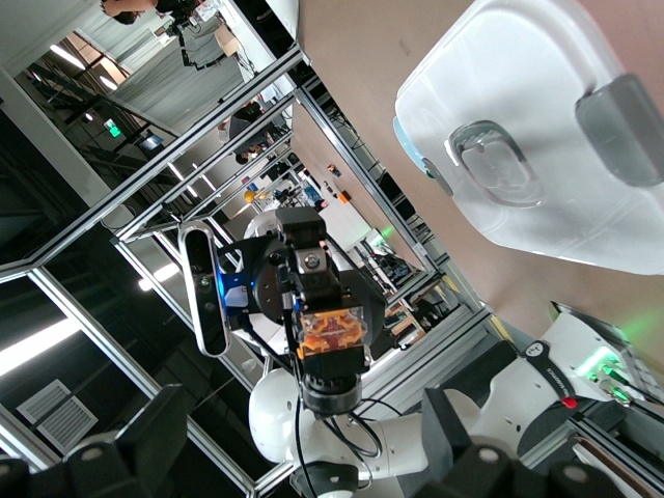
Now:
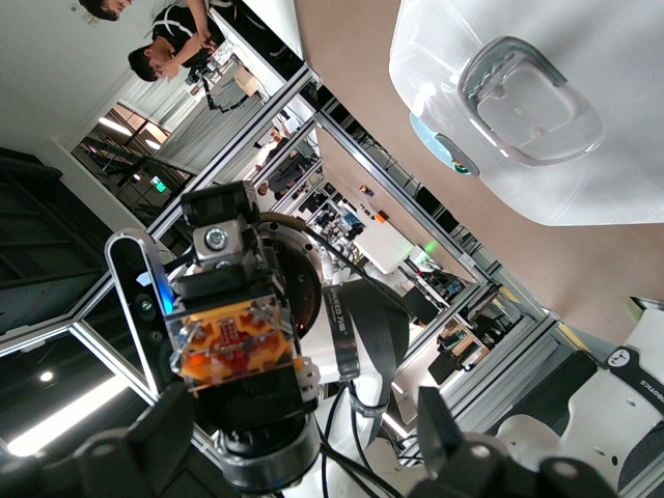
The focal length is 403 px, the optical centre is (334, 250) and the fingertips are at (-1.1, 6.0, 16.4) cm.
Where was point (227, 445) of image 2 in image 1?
[311, 385]
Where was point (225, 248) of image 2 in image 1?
[317, 267]
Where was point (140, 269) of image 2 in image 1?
[204, 254]
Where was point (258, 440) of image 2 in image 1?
[335, 385]
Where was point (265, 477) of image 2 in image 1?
[330, 406]
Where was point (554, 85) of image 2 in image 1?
[518, 160]
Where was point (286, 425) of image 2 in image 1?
[350, 379]
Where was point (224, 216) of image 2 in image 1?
[312, 243]
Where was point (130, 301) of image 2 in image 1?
[194, 278]
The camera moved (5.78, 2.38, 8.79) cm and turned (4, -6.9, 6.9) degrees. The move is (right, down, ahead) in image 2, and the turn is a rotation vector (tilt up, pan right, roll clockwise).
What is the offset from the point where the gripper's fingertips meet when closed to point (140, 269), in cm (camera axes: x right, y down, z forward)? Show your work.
In image 1: (204, 254)
Lens distortion: small
With the camera's turn undone = (204, 254) rotated by (-4, 6.9, -6.9) degrees = (258, 294)
Shift in x = 258 - 140 = 118 px
Pixels from centre = 258 - 334 = -76 px
Depth = (focal length * move right - pixels from centre * move ahead) / shift = (403 * 5.78 - (-76) * 8.79) / 118 = (2329.34 - (-668.04)) / 118 = 2997.38 / 118 = 25.4 cm
Right of the camera = (x - centre x) * depth / focal length = (140 - 334) * 25.4 / 403 = -12.2 cm
Down from the camera = (y - centre y) * depth / focal length = (269 - 250) * 25.4 / 403 = 1.2 cm
Offset = (right, down, depth) - fingertips = (-12.2, 1.2, 25.4) - (-1.1, 6.0, 16.4) = (-11.1, -4.8, 9.0) cm
If I closed now, would that point be between the fingertips? no
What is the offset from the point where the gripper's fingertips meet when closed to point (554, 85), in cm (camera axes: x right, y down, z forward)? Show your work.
In image 1: (518, 160)
Lens distortion: small
With the camera's turn undone = (518, 160) rotated by (-4, 6.9, -6.9) degrees = (565, 159)
Shift in y = 159 - 85 = 74 px
Pixels from centre = 159 - 250 = -91 px
Depth = (focal length * move down - pixels from centre * move ahead) / shift = (403 * 2.38 - (-91) * 8.79) / 74 = (959.14 - (-799.89)) / 74 = 1759.03 / 74 = 23.8 cm
Right of the camera ≈ 13.2 cm
Down from the camera ≈ -9.9 cm
Offset = (right, down, depth) - fingertips = (13.2, -9.9, 23.8) - (-1.1, 6.0, 16.4) = (14.3, -15.9, 7.4) cm
If I closed now, would that point be between the fingertips? no
